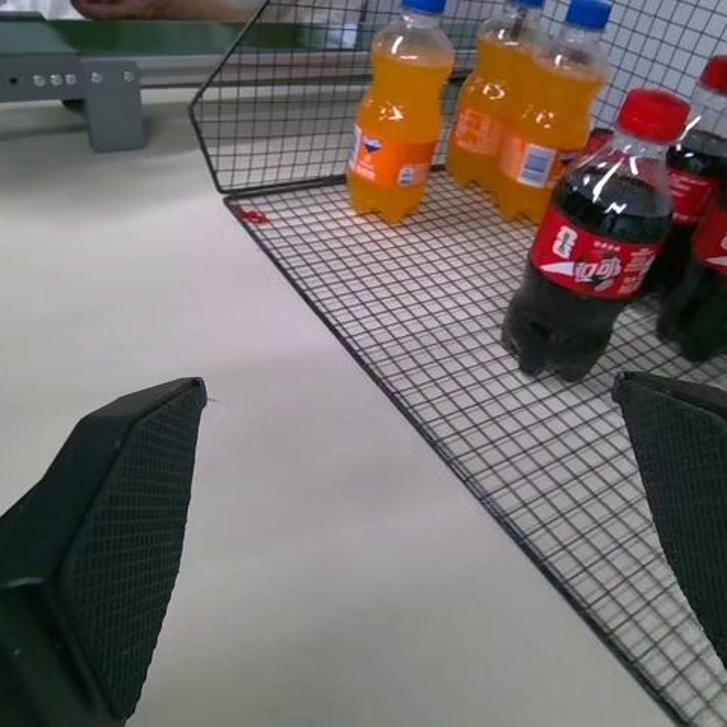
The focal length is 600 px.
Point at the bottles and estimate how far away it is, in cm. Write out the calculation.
Pixel: (589, 241)
Endpoints: (545, 371), (659, 91)
Span in pixels = sqrt((659 - 545)**2 + (371 - 91)**2) = 302 px
Real span ~ 15.5 cm
Distance = focal length * real span / span in pixels = 600 * 15.5 / 302 = 30.8 cm
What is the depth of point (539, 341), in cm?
34.1
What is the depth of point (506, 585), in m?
0.25
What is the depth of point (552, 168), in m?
0.46
